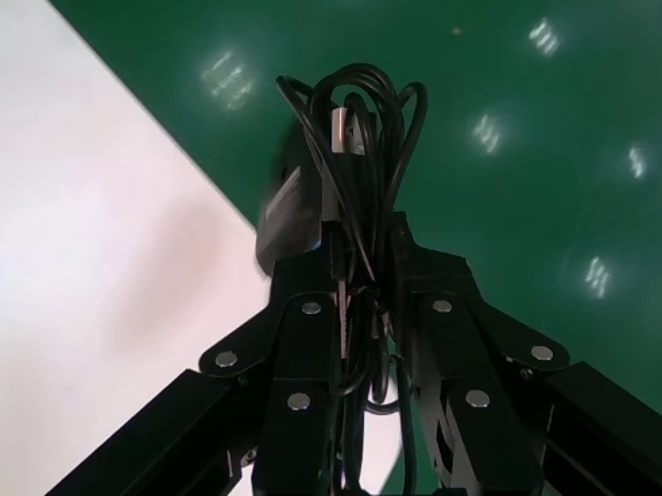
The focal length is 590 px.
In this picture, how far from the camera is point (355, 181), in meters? 0.151 m
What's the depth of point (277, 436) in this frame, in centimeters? 8.1 cm
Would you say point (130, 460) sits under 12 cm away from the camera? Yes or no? yes
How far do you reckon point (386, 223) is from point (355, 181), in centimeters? 1.3 cm
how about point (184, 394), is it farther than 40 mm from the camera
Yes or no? yes
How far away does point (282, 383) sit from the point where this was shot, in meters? 0.091 m
